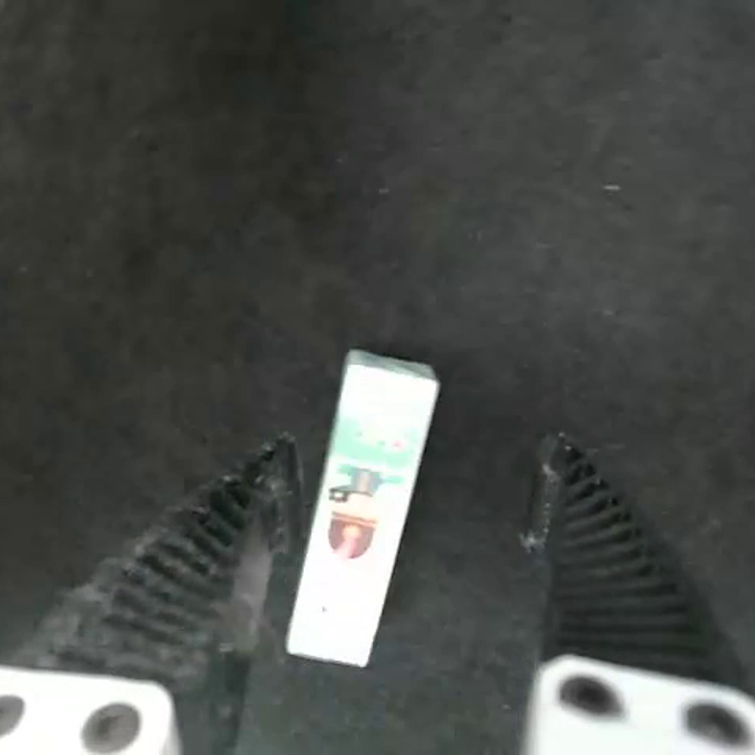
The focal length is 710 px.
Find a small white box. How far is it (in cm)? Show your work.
Location: (364, 504)
Endpoints: (330, 661), (395, 360)
Size in the image = √((395 − 330)² + (661 − 360)²) = 308 px
Real size ≈ 6.7 cm
Depth = focal length × real size / size in the image = 710 × 6.7 / 308 = 15.4 cm
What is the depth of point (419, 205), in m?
0.138
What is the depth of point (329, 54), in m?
0.132
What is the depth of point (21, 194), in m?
0.139
